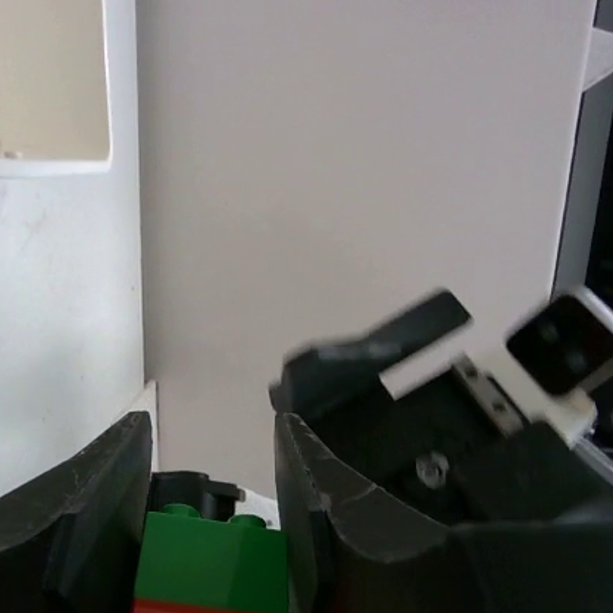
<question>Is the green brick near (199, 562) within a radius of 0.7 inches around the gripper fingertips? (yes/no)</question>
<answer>no</answer>
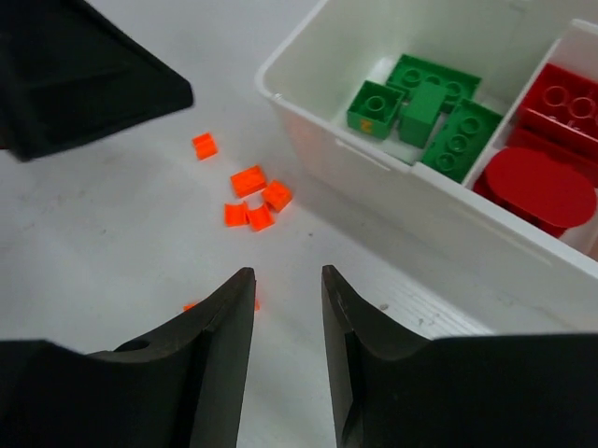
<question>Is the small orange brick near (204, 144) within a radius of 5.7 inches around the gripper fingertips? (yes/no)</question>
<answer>no</answer>
